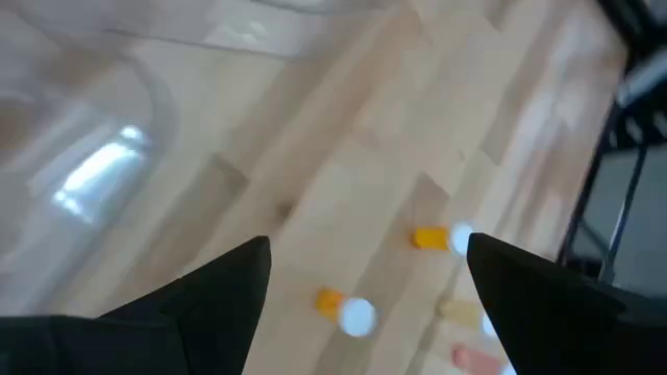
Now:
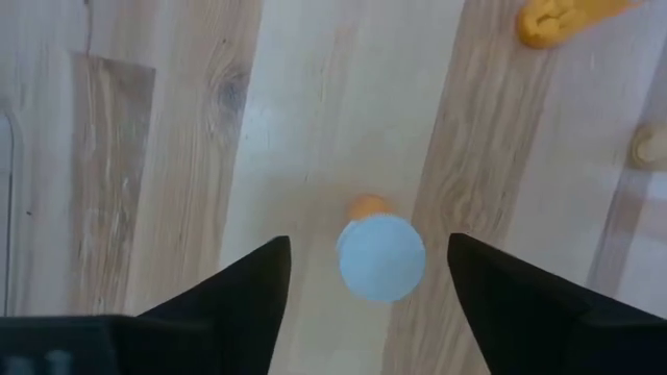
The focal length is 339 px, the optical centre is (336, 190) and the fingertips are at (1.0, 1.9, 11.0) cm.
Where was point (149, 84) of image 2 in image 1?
[243, 188]
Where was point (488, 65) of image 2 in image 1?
[395, 249]
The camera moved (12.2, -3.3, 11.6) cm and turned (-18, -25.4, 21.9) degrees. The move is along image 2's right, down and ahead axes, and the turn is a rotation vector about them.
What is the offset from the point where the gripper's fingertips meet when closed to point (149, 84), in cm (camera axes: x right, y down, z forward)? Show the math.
Match in image 1: (243, 188)
Lens distortion: small
Corrected for the turn = (243, 188) rotated by (18, 25.4, -21.9) degrees = (378, 87)
Parallax in x = 378 - 149 = 229 px
Pixels from centre = 378 - 336 = 42 px
Depth = (focal length · move right - pixels from centre · move ahead) / parallax = (339 · 12.2 - 42 · 11.6) / 229 = (4135.8 - 487.2) / 229 = 3648.6 / 229 = 15.9 cm
Right of the camera = (x - centre x) · depth / focal length = (149 - 336) · 15.9 / 339 = -8.8 cm
Down from the camera = (y - centre y) · depth / focal length = (84 - 190) · 15.9 / 339 = -5.0 cm
Offset = (right, down, depth) - fingertips = (-8.8, -5.0, 15.9) - (1.0, 1.9, 11.0) = (-9.8, -6.9, 4.9) cm
If I closed now, would that point be between the fingertips? no
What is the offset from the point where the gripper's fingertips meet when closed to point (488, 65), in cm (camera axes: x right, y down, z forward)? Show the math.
Match in image 1: (395, 249)
Lens distortion: small
Corrected for the turn = (395, 249) rotated by (18, 25.4, -21.9) degrees = (575, 77)
Parallax in x = 575 - 488 = 87 px
Pixels from centre = 575 - 336 = 239 px
Depth = (focal length · move right - pixels from centre · move ahead) / parallax = (339 · 12.2 - 239 · 11.6) / 87 = (4135.8 - 2772.4) / 87 = 1363.4 / 87 = 15.7 cm
Right of the camera = (x - centre x) · depth / focal length = (488 - 336) · 15.7 / 339 = 7.0 cm
Down from the camera = (y - centre y) · depth / focal length = (65 - 190) · 15.7 / 339 = -5.8 cm
Offset = (right, down, depth) - fingertips = (7.0, -5.8, 15.7) - (1.0, 1.9, 11.0) = (6.0, -7.7, 4.7) cm
If I closed now, would that point be between the fingertips? no
